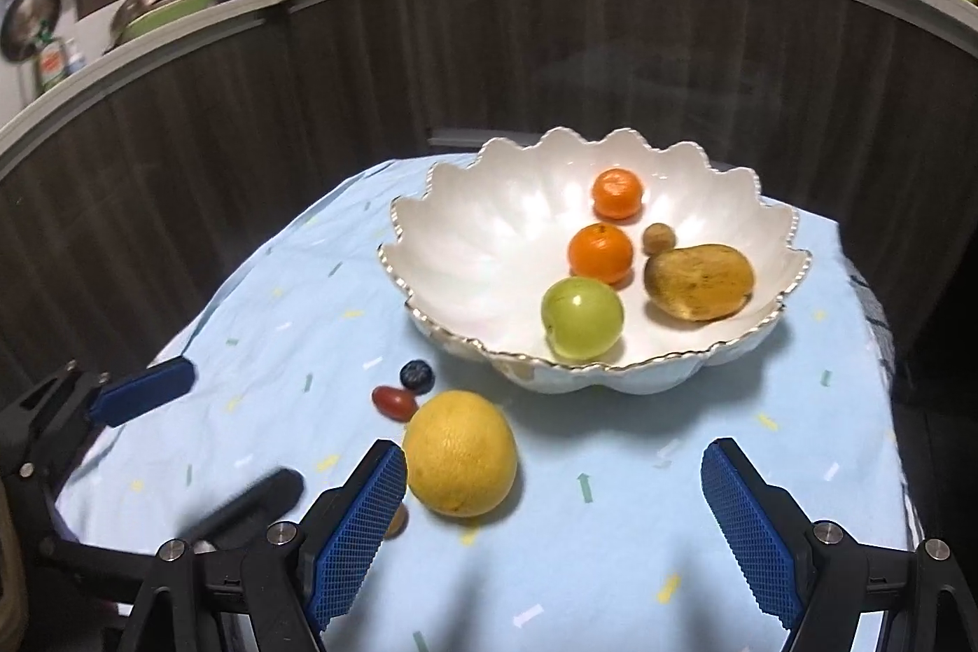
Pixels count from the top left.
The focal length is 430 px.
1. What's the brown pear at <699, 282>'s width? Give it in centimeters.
4.9
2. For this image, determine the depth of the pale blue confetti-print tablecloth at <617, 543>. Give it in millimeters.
182
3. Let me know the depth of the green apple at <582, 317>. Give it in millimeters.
231
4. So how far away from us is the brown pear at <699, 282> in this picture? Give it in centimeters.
25.3
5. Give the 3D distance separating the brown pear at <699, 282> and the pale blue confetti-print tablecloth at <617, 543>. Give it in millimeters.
158
